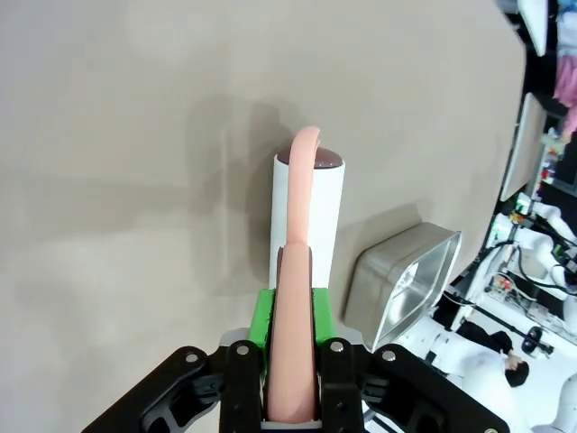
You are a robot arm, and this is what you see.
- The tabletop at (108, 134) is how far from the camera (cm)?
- roughly 13.6 cm
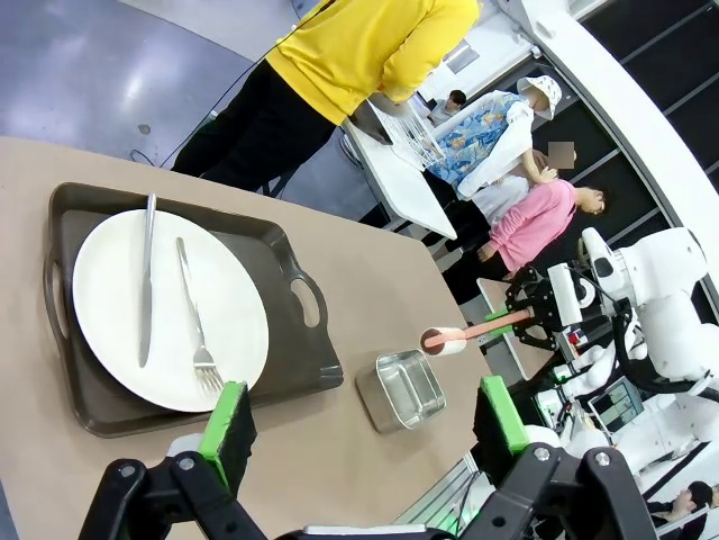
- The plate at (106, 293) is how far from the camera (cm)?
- roughly 36.9 cm
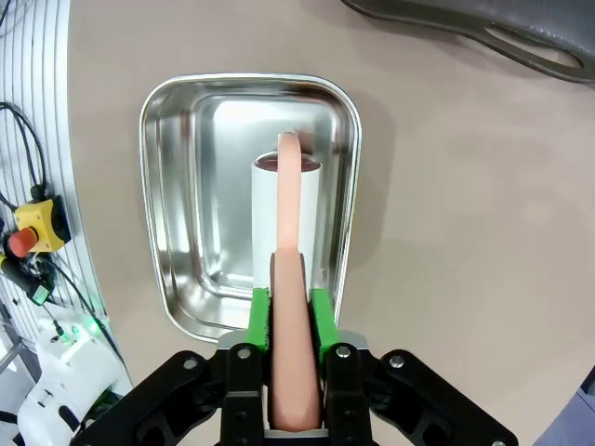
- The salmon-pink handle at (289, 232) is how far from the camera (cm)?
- roughly 17.1 cm
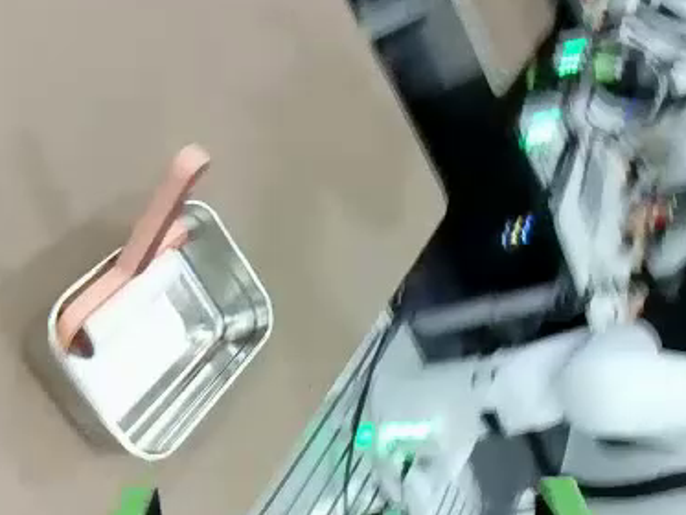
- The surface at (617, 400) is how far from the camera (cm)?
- roughly 71.1 cm
